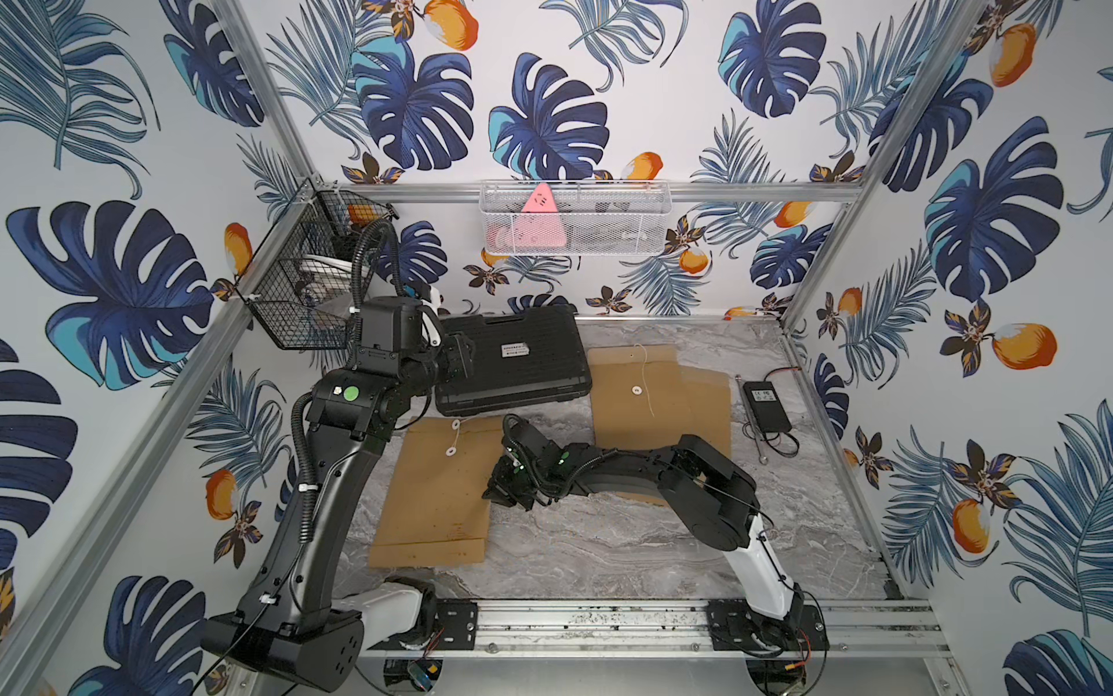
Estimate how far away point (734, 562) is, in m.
0.587
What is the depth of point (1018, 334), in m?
0.631
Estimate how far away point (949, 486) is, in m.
0.741
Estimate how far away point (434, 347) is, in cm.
59.5
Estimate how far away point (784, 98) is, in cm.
81.9
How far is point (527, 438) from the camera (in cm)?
73.3
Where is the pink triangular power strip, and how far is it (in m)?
(538, 224), 0.930 m
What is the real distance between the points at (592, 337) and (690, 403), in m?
0.323
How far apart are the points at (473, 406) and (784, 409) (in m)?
0.733
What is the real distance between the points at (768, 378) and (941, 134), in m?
0.572
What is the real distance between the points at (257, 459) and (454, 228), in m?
0.644
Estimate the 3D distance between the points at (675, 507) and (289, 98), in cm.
98.5
